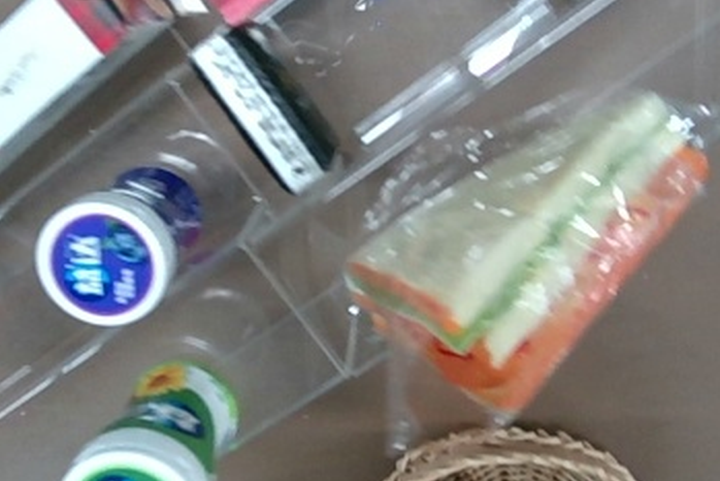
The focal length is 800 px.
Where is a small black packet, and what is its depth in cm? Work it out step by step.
Position in the image: (283, 126)
Edges: (213, 36), (320, 175)
Size in the image = √((320 - 213)² + (175 - 36)²) = 175 px
Physical size ≈ 7.3 cm
Depth = focal length × physical size / size in the image = 800 × 7.3 / 175 = 33.4 cm
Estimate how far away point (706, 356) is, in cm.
49.9
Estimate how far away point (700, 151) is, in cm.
31.3
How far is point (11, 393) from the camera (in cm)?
53.8
